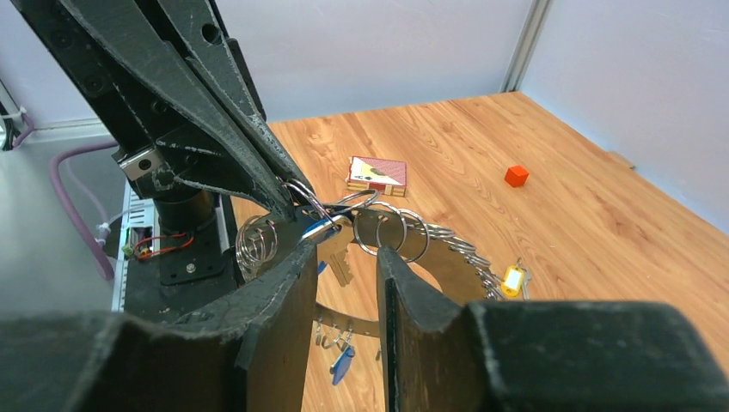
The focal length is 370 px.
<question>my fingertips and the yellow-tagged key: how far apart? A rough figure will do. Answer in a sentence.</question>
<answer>Measured from the fingertips, the yellow-tagged key is 388 millimetres away.</answer>
